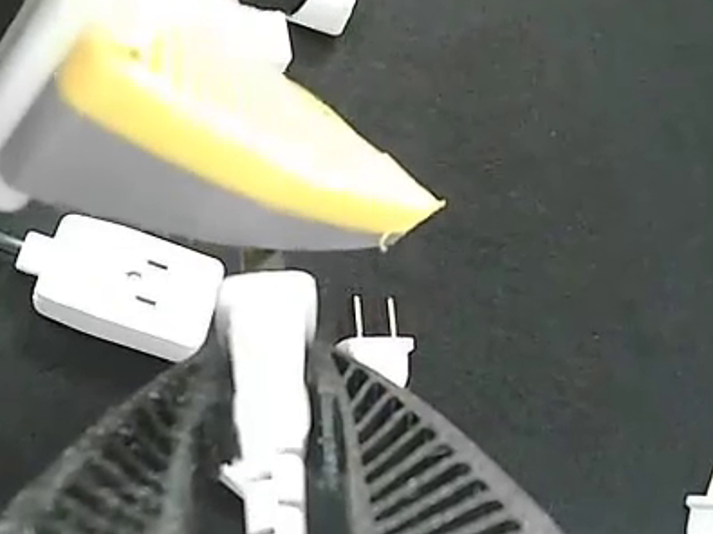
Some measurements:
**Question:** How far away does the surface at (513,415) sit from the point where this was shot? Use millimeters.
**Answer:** approx. 298 mm

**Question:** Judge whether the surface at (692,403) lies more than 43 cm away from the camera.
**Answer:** no

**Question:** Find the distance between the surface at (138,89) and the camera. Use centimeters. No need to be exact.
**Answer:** approx. 9 cm

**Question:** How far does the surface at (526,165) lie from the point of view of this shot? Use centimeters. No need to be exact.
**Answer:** approx. 36 cm

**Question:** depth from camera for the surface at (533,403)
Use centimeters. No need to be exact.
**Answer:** approx. 30 cm

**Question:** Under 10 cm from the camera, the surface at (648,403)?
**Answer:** no

